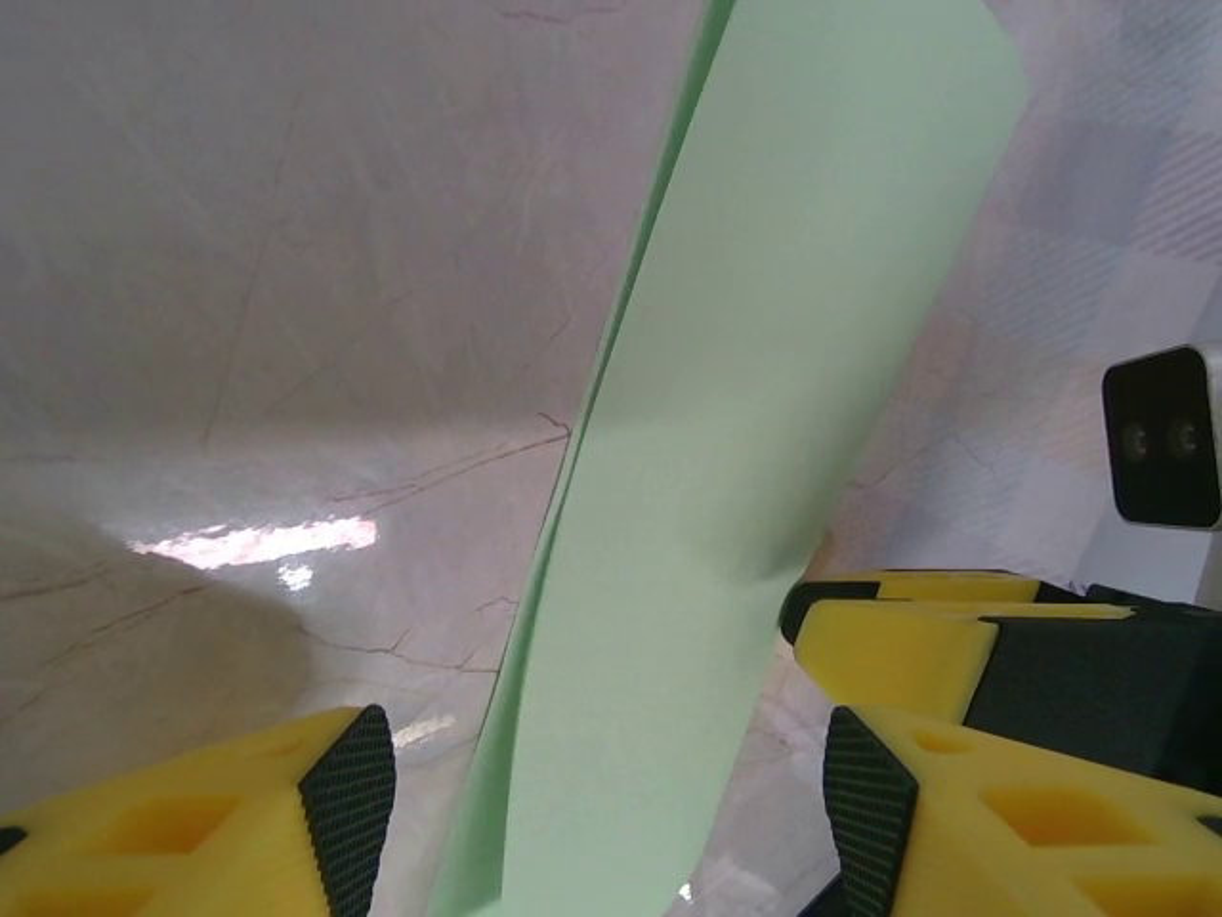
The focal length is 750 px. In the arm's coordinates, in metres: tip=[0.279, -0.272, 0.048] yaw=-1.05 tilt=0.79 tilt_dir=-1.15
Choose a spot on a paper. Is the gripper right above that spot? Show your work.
Paper: pixel (850, 128)
Where the gripper would land: (460, 627)
Error right in the image ≈ 0.088 m
Error up in the image ≈ 0.061 m
Image right, in the arm's axes = (cos(yaw), sin(yaw)) = (cos(-1.05), sin(-1.05)) = (0.498, -0.867)
Image up, in the arm's axes = (-sin(yaw), cos(yaw)) = (0.867, 0.498)
Move = error right * image right + error up * image up = 0.088 * (0.498, -0.867) + 0.061 * (0.867, 0.498) = (0.097, -0.046) m
Target = tip + move = (0.279, -0.272) + (0.097, -0.046) = (0.376, -0.318) m
Distance to move = sqrt(0.097^2 + (-0.046)^2) = 0.107 m
Lined up (within 0.02 m)? 0.107 >= 0.02, so no
